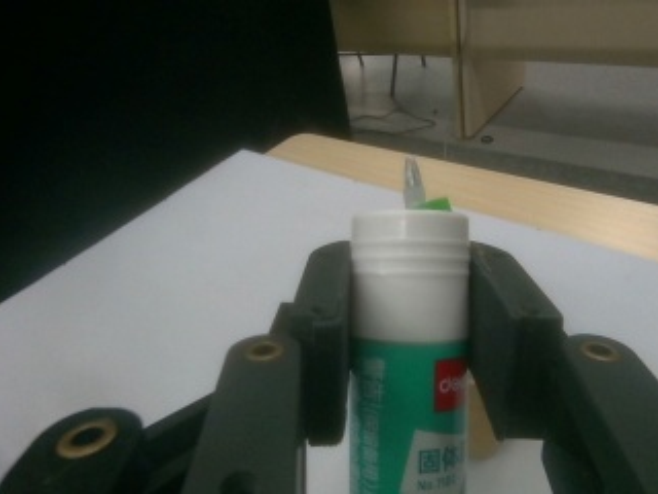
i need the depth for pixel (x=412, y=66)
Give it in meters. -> 2.544 m, roughly.
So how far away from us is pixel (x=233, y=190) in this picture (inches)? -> Pixel (x=233, y=190) sits about 20.5 in away.
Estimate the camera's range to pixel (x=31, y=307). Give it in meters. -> The camera is 0.434 m from pixel (x=31, y=307).
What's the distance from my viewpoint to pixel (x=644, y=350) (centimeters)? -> I'd say 25.6 cm.
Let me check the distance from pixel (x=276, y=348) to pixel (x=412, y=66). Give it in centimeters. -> ~273.5 cm
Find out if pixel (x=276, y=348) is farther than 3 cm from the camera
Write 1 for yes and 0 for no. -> 1
